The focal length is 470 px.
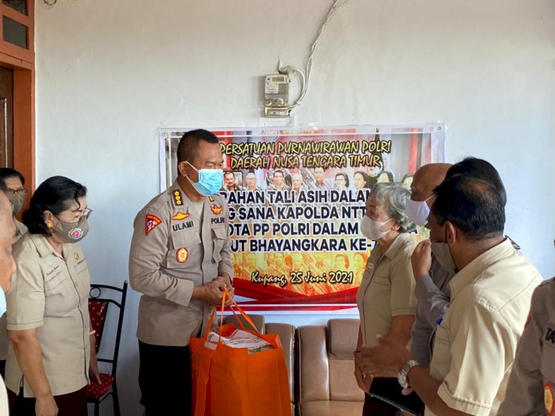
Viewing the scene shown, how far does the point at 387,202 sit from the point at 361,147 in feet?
3.26

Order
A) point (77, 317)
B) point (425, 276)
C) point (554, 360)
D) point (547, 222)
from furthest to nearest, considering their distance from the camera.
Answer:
point (547, 222)
point (77, 317)
point (425, 276)
point (554, 360)

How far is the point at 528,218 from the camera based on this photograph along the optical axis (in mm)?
2934

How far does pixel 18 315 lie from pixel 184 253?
0.78 meters

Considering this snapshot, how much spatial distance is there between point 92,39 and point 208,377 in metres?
2.21

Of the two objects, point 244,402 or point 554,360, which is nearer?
point 554,360

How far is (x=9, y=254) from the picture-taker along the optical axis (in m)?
1.21

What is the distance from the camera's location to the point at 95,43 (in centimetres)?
304

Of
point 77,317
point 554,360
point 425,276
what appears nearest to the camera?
point 554,360

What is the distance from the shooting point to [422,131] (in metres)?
2.96

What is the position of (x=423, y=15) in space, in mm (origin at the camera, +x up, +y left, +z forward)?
(1186, -900, 2928)

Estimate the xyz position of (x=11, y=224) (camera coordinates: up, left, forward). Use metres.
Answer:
(-0.04, 0.67, 1.20)

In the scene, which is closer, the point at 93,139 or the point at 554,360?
the point at 554,360

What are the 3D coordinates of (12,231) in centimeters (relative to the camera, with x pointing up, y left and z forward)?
(-6, 67, 121)

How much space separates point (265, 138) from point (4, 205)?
1.96m

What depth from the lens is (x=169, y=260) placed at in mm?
2371

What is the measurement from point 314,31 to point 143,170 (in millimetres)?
1398

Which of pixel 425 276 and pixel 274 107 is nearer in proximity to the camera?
pixel 425 276

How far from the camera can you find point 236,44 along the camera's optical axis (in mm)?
2984

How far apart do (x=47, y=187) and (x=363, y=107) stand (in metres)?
1.87

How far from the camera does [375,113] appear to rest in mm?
2978

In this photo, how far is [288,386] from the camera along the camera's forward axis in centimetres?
232

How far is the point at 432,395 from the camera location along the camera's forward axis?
4.12 ft
